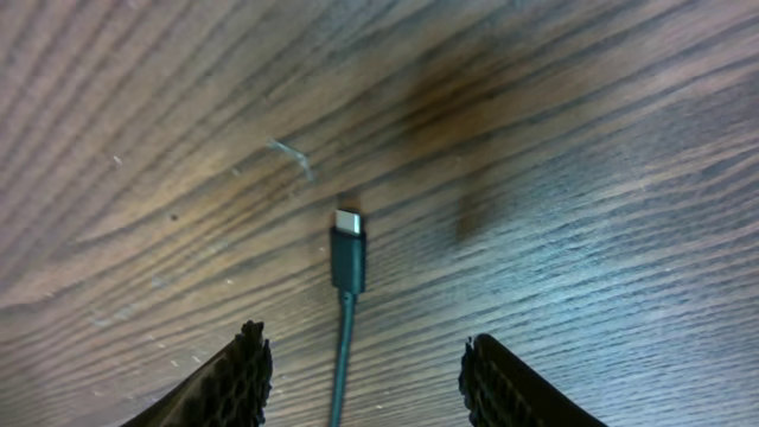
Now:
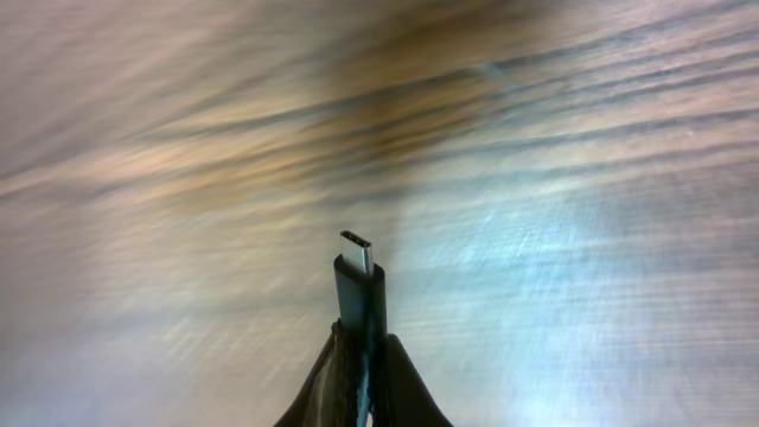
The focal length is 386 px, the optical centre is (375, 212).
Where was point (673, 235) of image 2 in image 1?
[500, 253]
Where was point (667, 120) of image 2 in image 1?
[436, 152]
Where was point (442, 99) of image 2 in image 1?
[253, 178]
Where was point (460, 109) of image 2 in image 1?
[270, 183]
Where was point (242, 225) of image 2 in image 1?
[149, 319]
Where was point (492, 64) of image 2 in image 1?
[277, 142]
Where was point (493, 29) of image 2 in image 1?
[265, 114]
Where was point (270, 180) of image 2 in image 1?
[156, 276]
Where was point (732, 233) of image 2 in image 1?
[550, 239]
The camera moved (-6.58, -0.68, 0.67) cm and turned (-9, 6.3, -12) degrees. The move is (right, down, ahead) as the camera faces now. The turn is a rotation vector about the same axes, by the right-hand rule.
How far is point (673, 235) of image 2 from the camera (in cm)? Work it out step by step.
In image 1: (500, 253)
Lens distortion: small
Corrected for the turn = (500, 253) rotated by (9, -6.3, 12) degrees = (449, 212)
Disparity in x = 449 - 673 = -224 px
Pixels from centre = 449 - 375 = 74 px
Depth = (focal length * move right - pixels from centre * move ahead) / disparity = (386 * (-6.58) - 74 * 0.67) / (-224) = (-2539.88 - 49.58) / (-224) = -2589.46 / (-224) = 11.6 cm
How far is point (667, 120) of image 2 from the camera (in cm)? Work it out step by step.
In image 1: (436, 152)
Lens distortion: small
Corrected for the turn = (436, 152) rotated by (9, -6.3, 12) degrees = (412, 100)
Disparity in x = 412 - 667 = -255 px
Pixels from centre = 412 - 375 = 37 px
Depth = (focal length * move right - pixels from centre * move ahead) / disparity = (386 * (-6.58) - 37 * 0.67) / (-255) = (-2539.88 - 24.79) / (-255) = -2564.67 / (-255) = 10.1 cm
